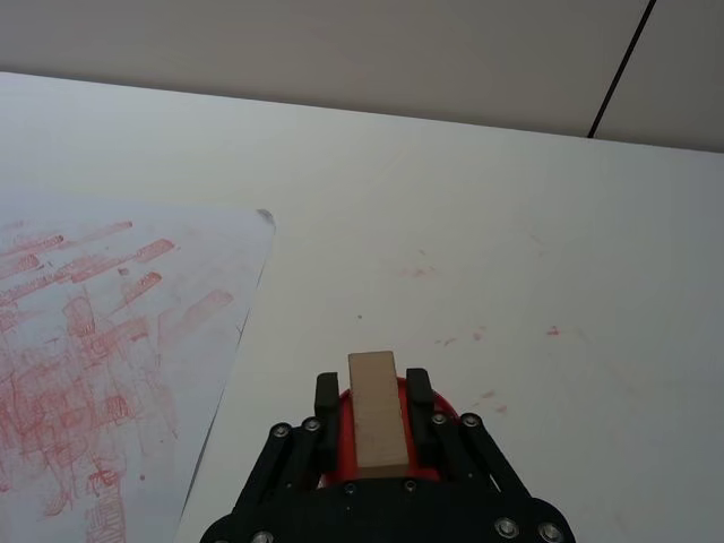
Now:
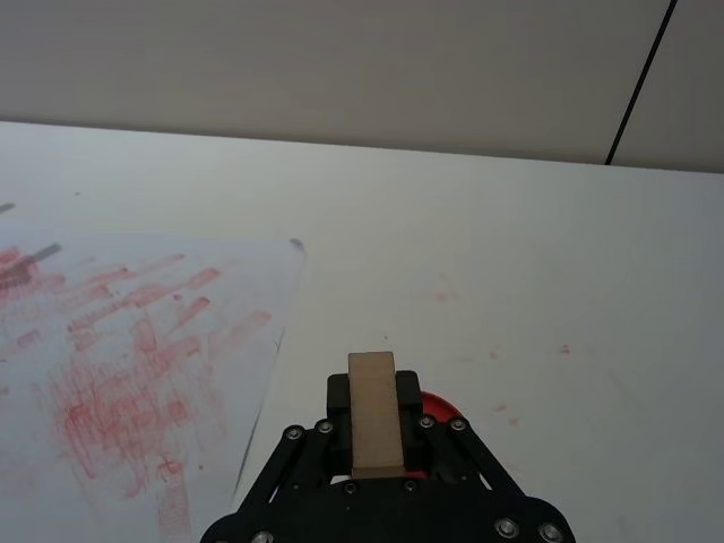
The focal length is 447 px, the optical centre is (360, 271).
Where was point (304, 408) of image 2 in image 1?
[270, 406]
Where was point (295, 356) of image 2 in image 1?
[260, 344]
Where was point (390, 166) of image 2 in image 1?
[371, 133]
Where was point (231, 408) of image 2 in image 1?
[182, 405]
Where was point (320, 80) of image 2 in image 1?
[296, 31]
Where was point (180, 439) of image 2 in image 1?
[119, 442]
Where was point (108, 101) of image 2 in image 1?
[46, 40]
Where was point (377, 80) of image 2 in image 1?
[360, 35]
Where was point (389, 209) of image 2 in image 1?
[369, 181]
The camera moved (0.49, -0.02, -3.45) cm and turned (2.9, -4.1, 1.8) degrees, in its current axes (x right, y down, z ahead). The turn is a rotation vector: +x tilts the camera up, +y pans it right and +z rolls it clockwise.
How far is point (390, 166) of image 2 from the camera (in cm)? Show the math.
Match in image 1: (371, 133)
Lens distortion: small
With the camera's turn undone = (371, 133) rotated by (-2.9, 4.1, -1.8) degrees = (399, 156)
Disparity in y = 156 - 166 = -10 px
Pixels from centre = 156 - 271 = -115 px
Depth = (focal length * move down - pixels from centre * move ahead) / disparity = (447 * (-0.02) - (-115) * (-3.45)) / (-10) = (-8.94 - 396.75) / (-10) = -405.69 / (-10) = 40.6 cm
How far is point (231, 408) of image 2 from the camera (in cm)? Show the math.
Match in image 1: (182, 405)
Lens distortion: small
With the camera's turn undone = (182, 405) rotated by (-2.9, 4.1, -1.8) degrees = (220, 431)
Disparity in y = 431 - 408 = 23 px
Pixels from centre = 431 - 271 = 160 px
Depth = (focal length * move down - pixels from centre * move ahead) / disparity = (447 * (-0.02) - 160 * (-3.45)) / 23 = (-8.94 - (-552)) / 23 = 543.06 / 23 = 23.6 cm
